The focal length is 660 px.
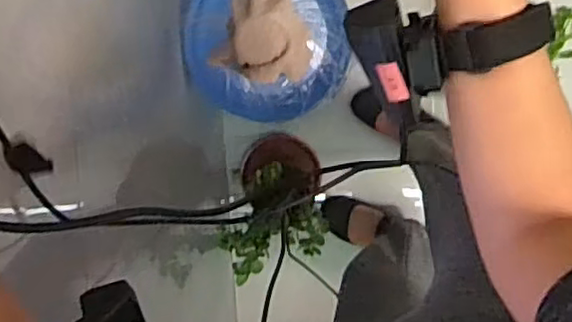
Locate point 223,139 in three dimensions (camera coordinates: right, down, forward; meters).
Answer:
(-0.128, -0.046, 1.346)

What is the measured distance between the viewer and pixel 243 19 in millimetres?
856

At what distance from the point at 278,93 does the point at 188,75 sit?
0.167m

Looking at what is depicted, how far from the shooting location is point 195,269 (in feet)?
4.006

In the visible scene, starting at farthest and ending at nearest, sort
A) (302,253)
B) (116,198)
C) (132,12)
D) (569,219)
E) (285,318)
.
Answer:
(285,318), (302,253), (116,198), (132,12), (569,219)

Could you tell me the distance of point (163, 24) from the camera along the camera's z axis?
971mm

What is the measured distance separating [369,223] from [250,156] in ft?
0.891

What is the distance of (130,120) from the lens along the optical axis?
982 millimetres

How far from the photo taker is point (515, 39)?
1.112 ft

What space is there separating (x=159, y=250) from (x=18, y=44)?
1.750 feet

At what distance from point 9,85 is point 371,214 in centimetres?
77.1

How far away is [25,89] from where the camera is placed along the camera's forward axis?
2.502ft

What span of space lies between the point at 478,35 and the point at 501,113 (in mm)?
45

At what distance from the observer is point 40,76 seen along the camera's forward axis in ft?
2.554

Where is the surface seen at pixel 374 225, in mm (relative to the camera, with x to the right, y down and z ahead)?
(174, 125, 1310)

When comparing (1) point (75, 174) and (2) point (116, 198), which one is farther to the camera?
(2) point (116, 198)

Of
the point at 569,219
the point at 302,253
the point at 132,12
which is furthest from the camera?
the point at 302,253

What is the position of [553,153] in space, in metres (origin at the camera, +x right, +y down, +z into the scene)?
(0.145, -0.005, 0.357)

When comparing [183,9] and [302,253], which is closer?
[183,9]

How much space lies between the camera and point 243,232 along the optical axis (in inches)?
46.21

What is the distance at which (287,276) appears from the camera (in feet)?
4.931

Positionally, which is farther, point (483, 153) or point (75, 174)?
point (75, 174)

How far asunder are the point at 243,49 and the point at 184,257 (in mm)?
485
